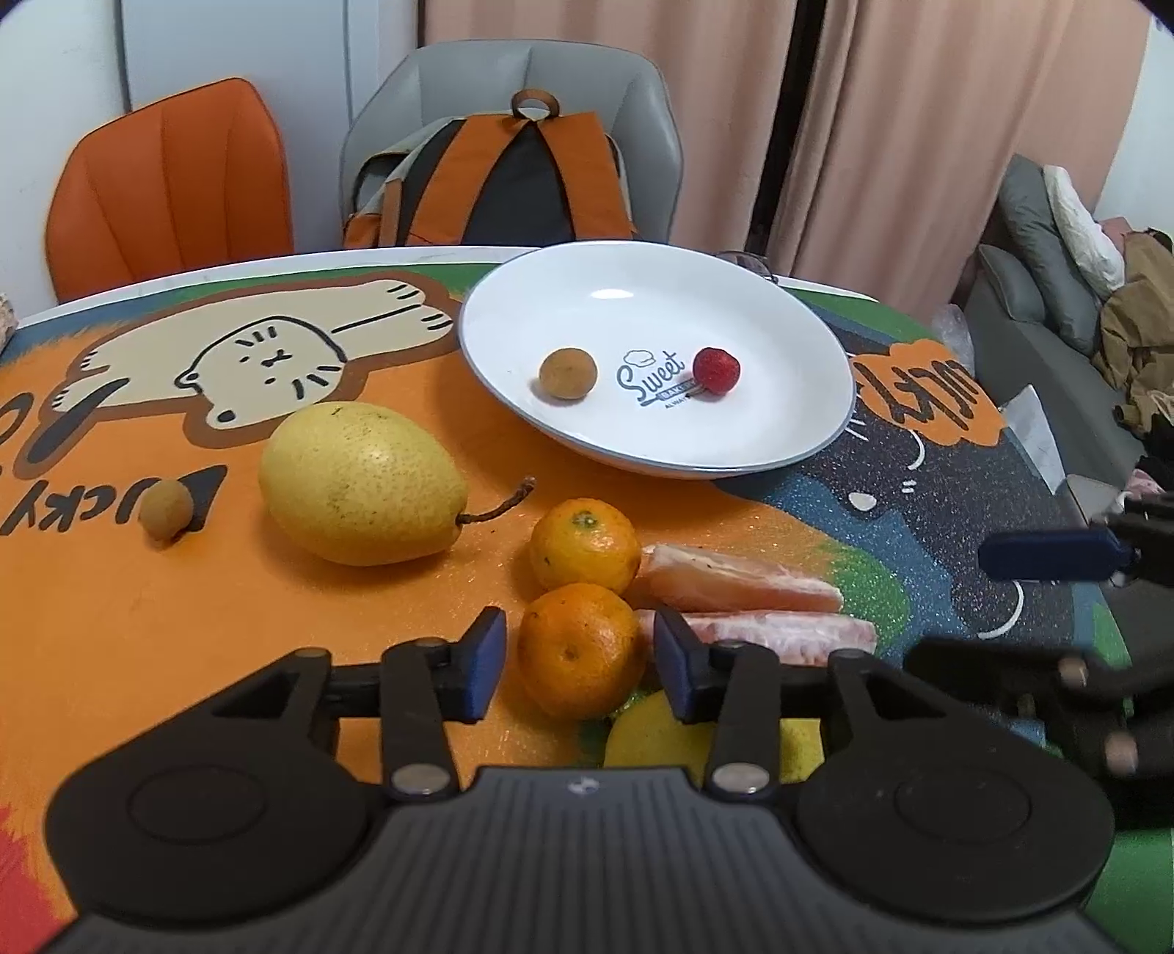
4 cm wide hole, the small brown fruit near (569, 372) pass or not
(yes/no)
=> Yes.
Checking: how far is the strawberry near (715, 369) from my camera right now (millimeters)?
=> 273 mm.
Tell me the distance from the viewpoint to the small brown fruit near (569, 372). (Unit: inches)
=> 10.3 in.
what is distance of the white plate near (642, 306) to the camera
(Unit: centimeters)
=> 33.1 cm.
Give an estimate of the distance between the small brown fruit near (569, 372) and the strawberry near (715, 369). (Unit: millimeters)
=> 77 mm.
